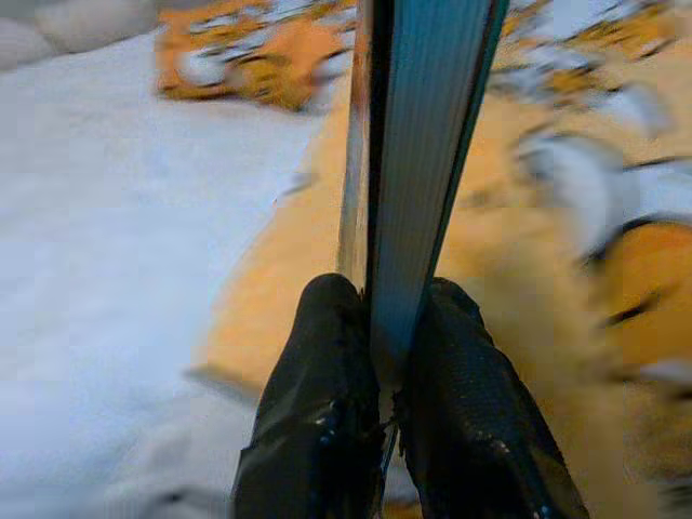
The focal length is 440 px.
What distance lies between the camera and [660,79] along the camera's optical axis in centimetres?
45.2

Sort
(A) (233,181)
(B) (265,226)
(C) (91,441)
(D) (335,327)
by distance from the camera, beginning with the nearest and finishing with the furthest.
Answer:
(D) (335,327) < (C) (91,441) < (B) (265,226) < (A) (233,181)

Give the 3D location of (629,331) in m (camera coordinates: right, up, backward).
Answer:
(0.188, -0.049, -0.290)

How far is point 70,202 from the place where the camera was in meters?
0.51

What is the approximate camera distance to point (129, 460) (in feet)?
0.95

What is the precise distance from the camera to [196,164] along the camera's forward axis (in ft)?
1.72

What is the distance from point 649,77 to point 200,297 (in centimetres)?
49.6

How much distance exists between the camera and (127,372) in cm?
31.7

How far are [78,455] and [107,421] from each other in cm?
2.7

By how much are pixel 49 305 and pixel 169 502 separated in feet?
0.68

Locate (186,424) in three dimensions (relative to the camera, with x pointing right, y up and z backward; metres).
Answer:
(-0.104, -0.109, -0.289)

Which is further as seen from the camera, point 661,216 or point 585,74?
point 585,74

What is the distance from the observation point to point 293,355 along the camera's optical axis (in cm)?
6.9

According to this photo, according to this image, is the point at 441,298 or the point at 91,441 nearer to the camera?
the point at 441,298

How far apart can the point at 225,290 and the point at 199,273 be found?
4.6cm

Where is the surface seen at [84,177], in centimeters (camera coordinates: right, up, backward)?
(-32.7, 10.0, -55.5)

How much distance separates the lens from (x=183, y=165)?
0.53 m

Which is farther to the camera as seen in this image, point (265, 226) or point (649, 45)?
point (649, 45)

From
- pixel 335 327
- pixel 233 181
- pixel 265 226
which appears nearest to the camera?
pixel 335 327

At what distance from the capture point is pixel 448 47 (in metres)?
0.05

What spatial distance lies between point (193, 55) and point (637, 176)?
1.981 ft

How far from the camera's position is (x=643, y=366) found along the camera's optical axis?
29.2cm

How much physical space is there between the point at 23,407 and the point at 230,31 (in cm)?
87.2
